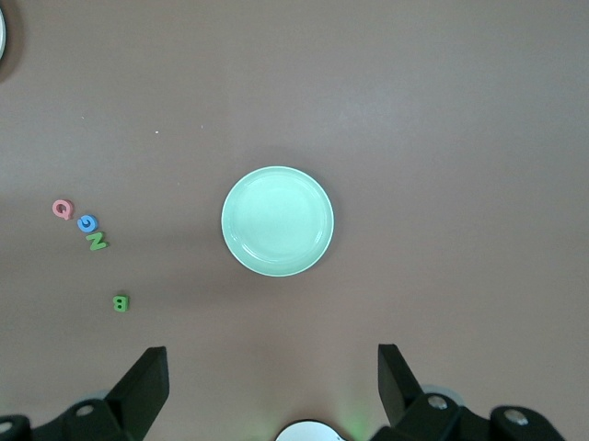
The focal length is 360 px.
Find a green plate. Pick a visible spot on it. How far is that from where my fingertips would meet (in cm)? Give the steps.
Where the fingertips would meet: pixel (273, 351), depth ≈ 16.4 cm
Green plate: pixel (277, 221), depth ≈ 65.1 cm
Ahead = object depth - fingertip depth = 65.1 - 16.4 = 48.7 cm
Right of the fingertips ≈ -2.4 cm
Down from the fingertips ≈ -6.0 cm
Distance = √(ahead² + right² + down²) = √(48.7² + (-2.4)² + (-6.0)²) = 49.1 cm
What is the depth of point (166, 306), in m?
0.684
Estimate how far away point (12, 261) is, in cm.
67.4
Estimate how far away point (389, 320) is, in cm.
68.3
